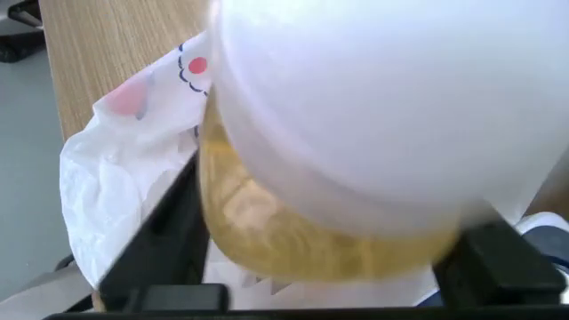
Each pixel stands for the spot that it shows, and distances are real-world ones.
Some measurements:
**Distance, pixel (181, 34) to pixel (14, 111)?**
About 135.5 centimetres, straight-line.

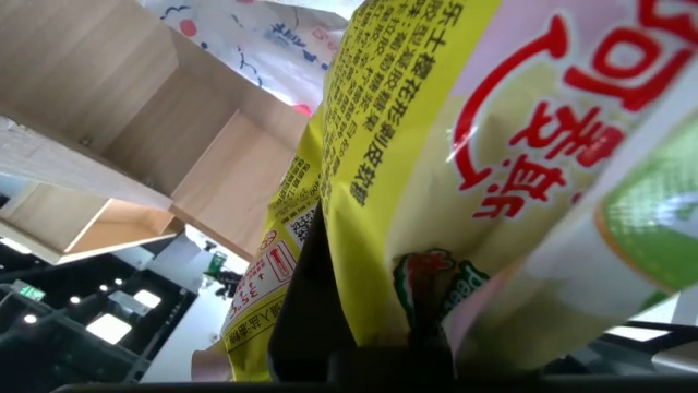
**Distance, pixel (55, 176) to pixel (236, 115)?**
About 53.6 centimetres, straight-line.

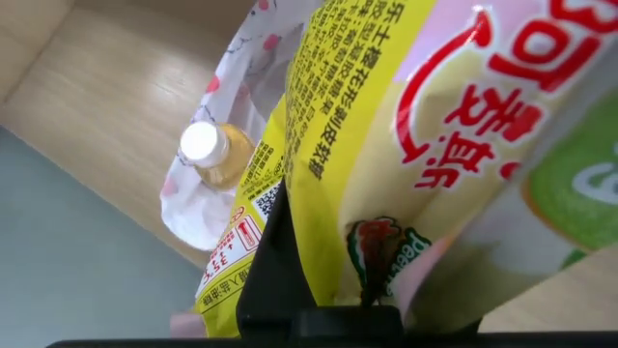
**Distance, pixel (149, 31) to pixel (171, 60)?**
About 9.0 centimetres, straight-line.

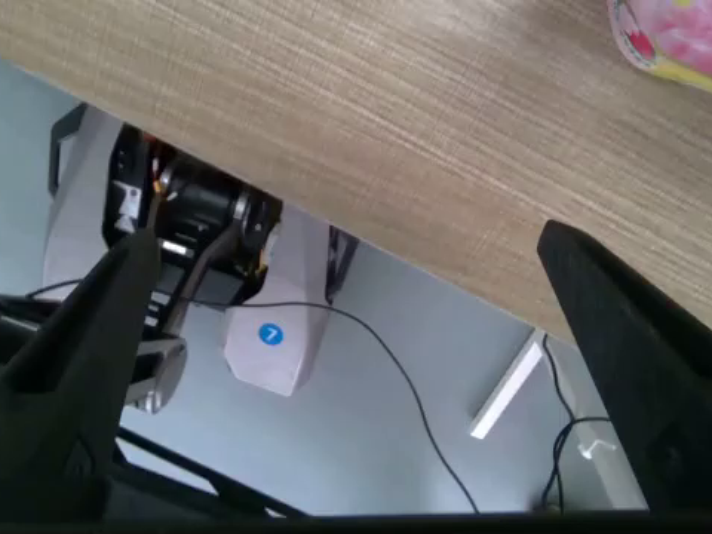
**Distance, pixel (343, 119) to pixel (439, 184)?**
About 6.4 centimetres, straight-line.

